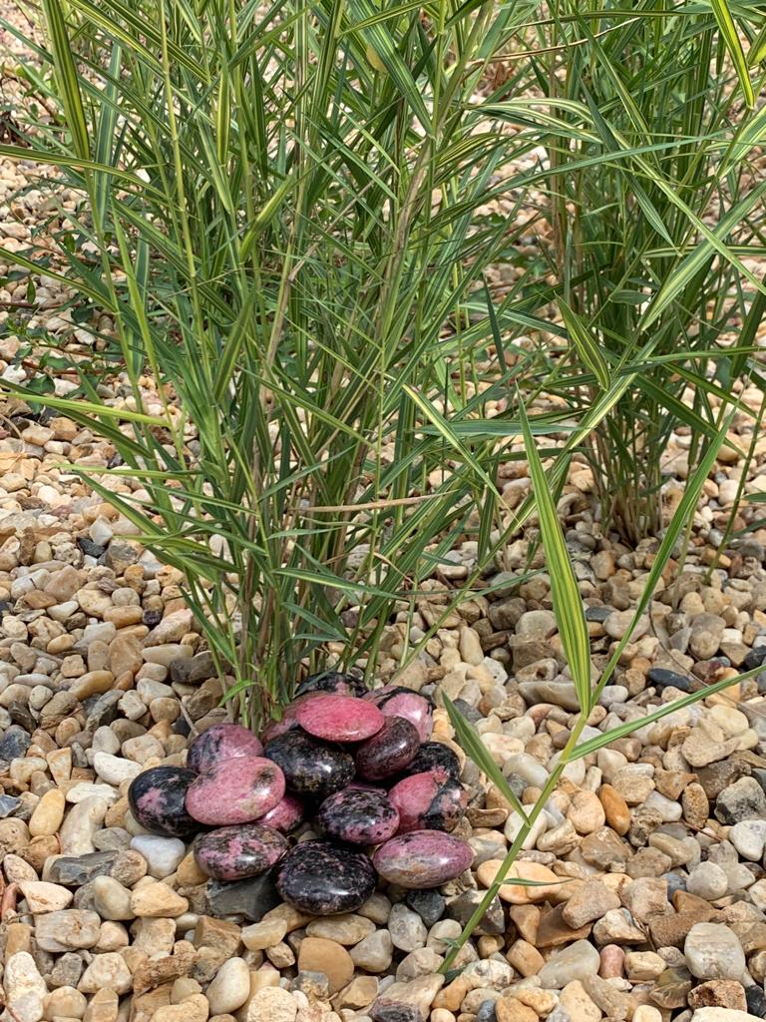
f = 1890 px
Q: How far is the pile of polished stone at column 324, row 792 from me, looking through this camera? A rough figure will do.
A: About 114 centimeters.
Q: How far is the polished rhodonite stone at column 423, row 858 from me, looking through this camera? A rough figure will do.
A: About 109 centimeters.
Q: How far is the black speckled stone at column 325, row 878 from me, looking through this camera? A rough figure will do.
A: About 108 centimeters.
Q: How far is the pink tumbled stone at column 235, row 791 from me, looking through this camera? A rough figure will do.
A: About 112 centimeters.
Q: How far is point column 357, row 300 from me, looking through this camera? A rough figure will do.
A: About 114 centimeters.
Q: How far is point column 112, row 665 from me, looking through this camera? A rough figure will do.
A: About 131 centimeters.
